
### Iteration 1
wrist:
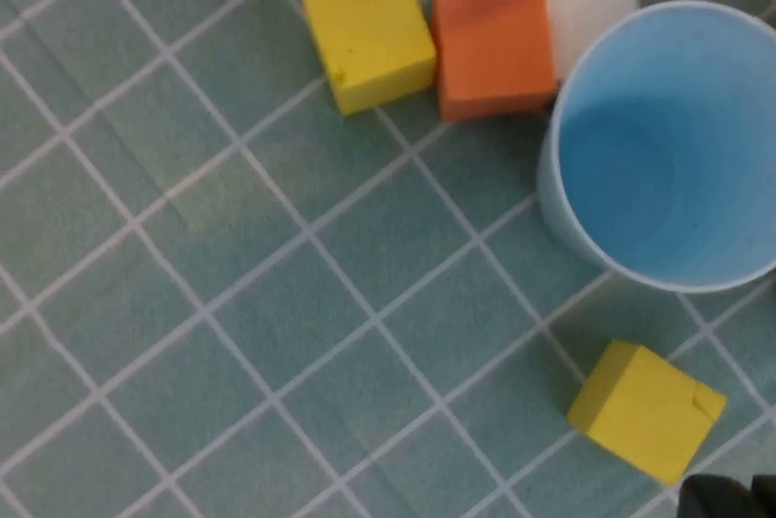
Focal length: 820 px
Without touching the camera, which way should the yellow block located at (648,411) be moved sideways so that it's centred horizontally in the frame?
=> left

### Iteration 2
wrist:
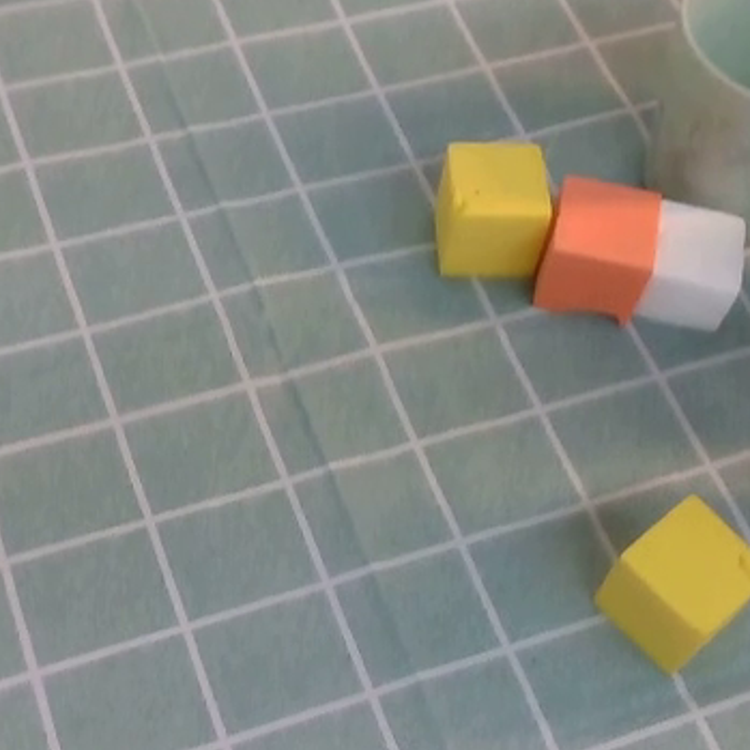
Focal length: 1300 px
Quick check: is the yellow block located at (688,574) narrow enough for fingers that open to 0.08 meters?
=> yep
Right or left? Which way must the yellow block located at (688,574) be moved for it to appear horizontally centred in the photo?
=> left
